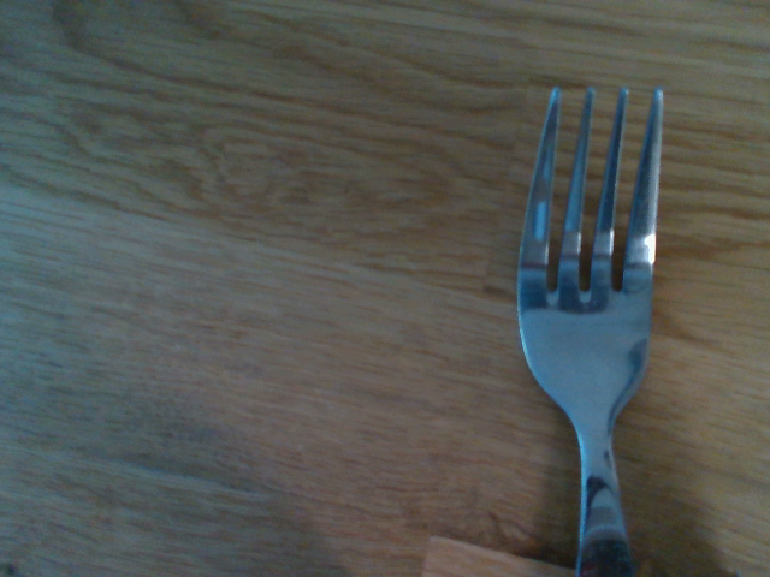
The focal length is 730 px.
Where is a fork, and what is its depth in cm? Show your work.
Location: (584, 337)
Edges: (519, 327), (648, 334)
Size in the image = √((648 - 519)² + (334 - 327)²) = 129 px
Actual size ≈ 2.8 cm
Depth = focal length × actual size / size in the image = 730 × 2.8 / 129 = 15.8 cm
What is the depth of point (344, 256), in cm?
16.6
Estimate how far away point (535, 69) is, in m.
0.17
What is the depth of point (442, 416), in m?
0.16
